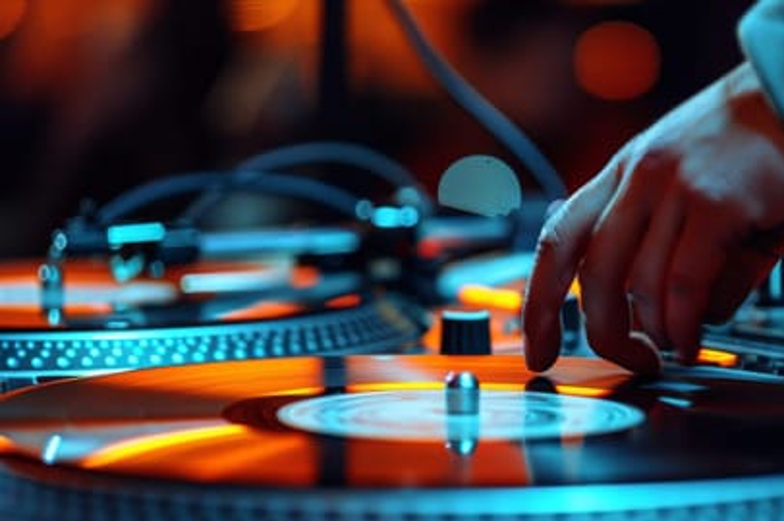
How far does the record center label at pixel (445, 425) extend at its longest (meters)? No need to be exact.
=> Probably 0.10 m.
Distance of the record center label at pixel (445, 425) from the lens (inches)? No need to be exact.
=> It's about 23 in away.
